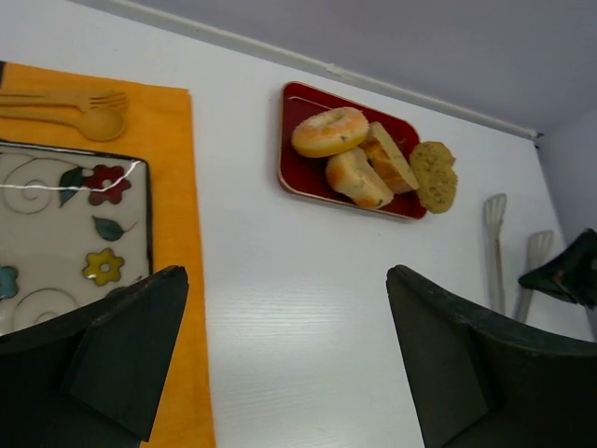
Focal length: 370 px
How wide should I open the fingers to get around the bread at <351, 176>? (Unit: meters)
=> roughly 0.050 meters
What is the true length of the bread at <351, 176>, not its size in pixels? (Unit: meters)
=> roughly 0.082 meters
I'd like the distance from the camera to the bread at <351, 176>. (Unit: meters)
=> roughly 0.432 meters
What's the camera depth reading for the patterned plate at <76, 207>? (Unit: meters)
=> roughly 0.329 meters
